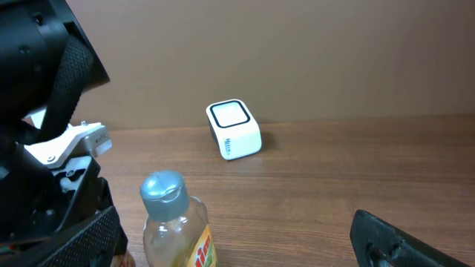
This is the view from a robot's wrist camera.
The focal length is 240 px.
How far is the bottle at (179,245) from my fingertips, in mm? 102
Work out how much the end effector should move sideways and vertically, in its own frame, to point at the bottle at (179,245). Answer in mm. left: 41 / down: 77
